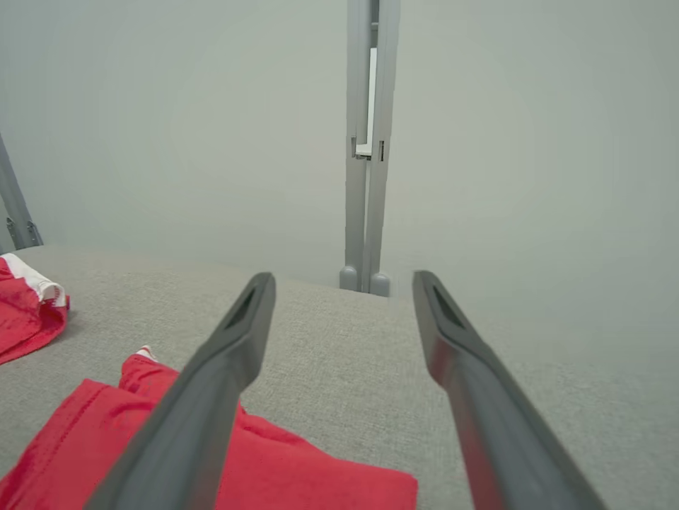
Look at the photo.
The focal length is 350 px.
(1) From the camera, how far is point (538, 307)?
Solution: About 66.3 cm.
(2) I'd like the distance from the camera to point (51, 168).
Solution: About 89.7 cm.
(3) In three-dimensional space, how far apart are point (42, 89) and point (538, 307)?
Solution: About 120.6 cm.
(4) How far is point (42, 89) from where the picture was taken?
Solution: About 79.6 cm.
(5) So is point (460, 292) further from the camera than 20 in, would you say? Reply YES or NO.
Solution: YES.
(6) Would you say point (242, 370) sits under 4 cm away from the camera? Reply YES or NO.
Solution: NO.
